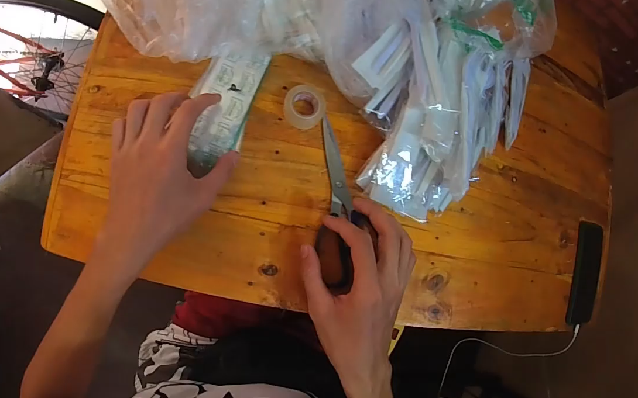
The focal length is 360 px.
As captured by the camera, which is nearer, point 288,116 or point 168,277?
point 168,277

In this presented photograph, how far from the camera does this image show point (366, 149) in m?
0.40

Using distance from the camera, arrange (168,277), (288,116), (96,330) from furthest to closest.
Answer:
(288,116), (168,277), (96,330)

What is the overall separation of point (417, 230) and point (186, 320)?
339 millimetres

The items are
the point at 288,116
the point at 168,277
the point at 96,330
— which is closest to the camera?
the point at 96,330

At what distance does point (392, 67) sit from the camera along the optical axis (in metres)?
0.34

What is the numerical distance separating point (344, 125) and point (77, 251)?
32.7cm

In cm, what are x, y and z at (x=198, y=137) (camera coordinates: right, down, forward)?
(-12.3, -6.4, 35.2)

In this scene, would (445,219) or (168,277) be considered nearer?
(168,277)

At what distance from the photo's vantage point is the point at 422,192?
378mm

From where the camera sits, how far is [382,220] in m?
0.33

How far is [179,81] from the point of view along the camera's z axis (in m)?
0.36

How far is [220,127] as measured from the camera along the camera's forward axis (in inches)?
14.11

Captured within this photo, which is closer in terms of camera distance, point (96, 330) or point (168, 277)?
point (96, 330)

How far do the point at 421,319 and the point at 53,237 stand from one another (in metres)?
0.43

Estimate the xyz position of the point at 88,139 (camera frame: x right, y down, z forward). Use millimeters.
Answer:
(-249, -67, 332)

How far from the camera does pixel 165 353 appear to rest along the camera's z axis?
45.6 centimetres

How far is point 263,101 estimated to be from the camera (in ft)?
1.24

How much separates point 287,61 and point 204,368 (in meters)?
0.40

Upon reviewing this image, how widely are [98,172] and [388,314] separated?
0.33 metres

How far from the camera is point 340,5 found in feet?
1.03

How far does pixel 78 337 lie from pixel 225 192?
0.690 ft

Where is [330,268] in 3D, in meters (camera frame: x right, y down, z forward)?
(0.014, 0.073, 0.377)
